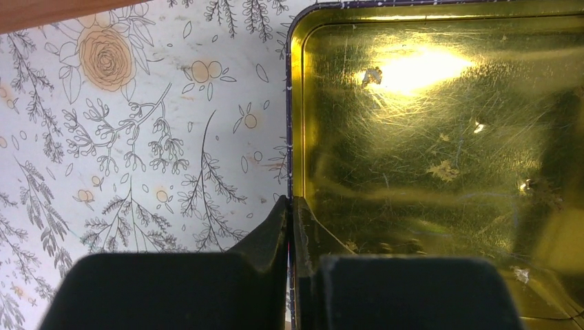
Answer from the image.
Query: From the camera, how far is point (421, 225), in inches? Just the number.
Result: 6.9
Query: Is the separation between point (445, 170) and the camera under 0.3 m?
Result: Yes
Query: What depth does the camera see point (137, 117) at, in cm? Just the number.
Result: 19.8
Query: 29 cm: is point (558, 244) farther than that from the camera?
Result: No
